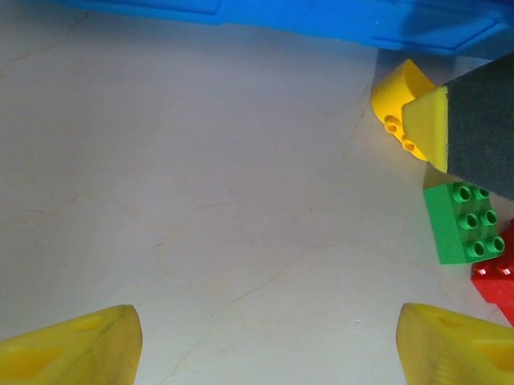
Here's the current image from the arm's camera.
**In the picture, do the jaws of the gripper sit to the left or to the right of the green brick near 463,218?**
Left

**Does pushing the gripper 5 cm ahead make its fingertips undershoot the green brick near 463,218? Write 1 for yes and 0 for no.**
1

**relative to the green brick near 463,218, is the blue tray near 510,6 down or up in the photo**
Up

